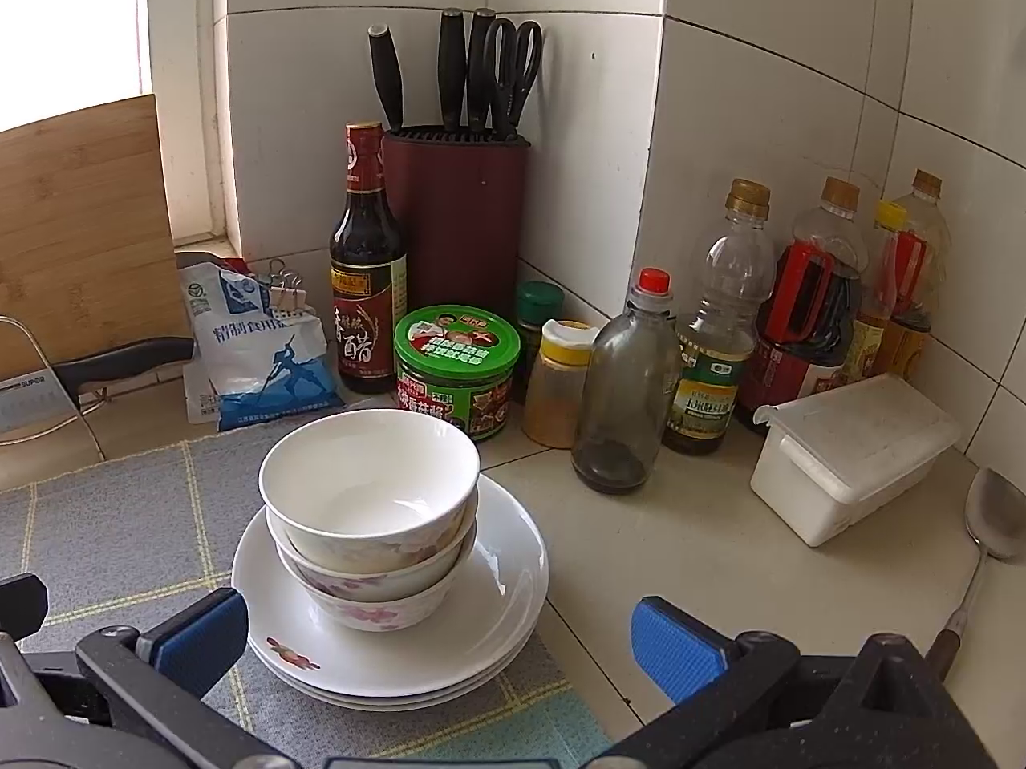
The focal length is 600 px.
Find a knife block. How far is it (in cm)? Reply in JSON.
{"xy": [456, 207], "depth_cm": 49.1}
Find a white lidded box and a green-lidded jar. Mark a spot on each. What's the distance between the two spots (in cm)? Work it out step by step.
White lidded box: pixel (850, 453), depth ≈ 38.7 cm
Green-lidded jar: pixel (459, 369), depth ≈ 45.5 cm
Difference across the image ≈ 31.2 cm
Depth difference = 45.5 − 38.7 = 6.8 cm
Distance = √(difference across the image² + depth difference²) = √(31.2² + 6.8²) = 31.9 cm
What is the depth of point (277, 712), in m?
0.31
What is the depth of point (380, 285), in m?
0.49
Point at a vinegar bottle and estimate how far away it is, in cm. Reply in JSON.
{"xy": [367, 261], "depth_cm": 47.9}
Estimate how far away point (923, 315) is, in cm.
49.8
